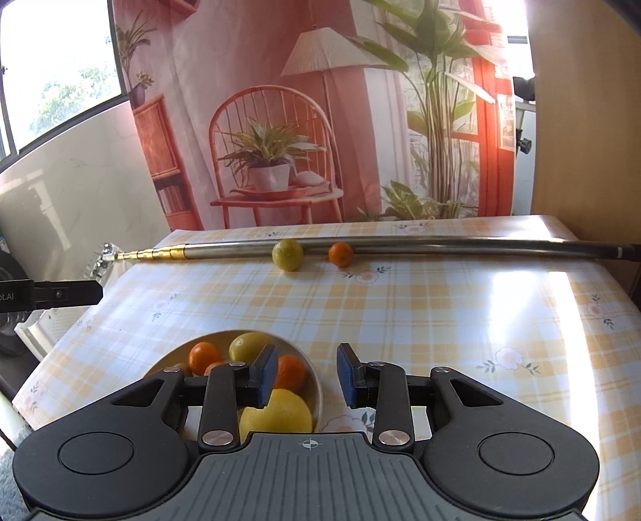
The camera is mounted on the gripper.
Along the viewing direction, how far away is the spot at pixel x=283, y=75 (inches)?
~26.5 in
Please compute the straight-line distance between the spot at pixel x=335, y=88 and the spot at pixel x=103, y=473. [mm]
~830 mm
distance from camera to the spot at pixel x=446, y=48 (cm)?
~50.1 cm
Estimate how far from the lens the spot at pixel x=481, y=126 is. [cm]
~58.8 cm
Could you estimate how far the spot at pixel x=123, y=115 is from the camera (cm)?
~100.4 cm
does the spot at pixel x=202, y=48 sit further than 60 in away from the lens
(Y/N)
N
